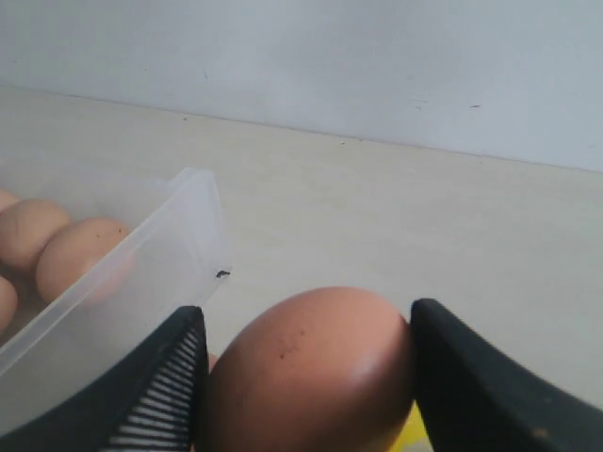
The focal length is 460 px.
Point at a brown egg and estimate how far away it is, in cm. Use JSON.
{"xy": [315, 377], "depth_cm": 8.8}
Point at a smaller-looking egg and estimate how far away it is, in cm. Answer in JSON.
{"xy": [82, 244], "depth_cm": 24.6}
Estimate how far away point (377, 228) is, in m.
0.324
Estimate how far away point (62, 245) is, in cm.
24.7
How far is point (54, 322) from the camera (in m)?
0.186
